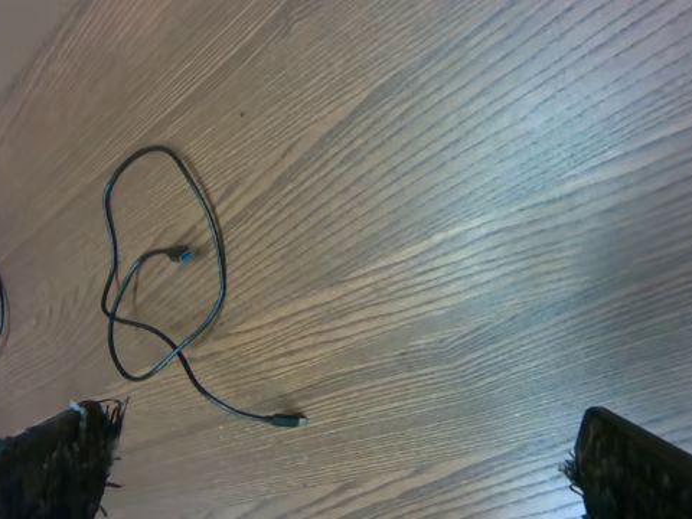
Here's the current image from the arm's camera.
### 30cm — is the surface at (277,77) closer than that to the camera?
No

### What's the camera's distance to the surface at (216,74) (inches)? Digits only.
16.4

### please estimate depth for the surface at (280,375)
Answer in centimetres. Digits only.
42.6

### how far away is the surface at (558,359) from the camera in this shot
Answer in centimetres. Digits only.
31.7

